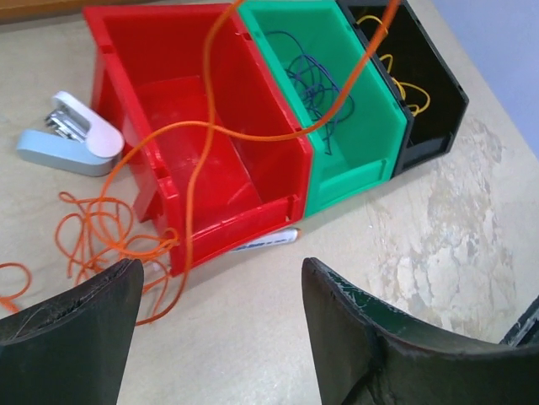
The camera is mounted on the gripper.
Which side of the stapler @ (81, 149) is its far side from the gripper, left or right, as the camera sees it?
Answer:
left
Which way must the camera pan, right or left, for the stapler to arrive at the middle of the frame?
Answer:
left
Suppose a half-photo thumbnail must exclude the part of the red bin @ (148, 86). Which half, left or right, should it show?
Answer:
right
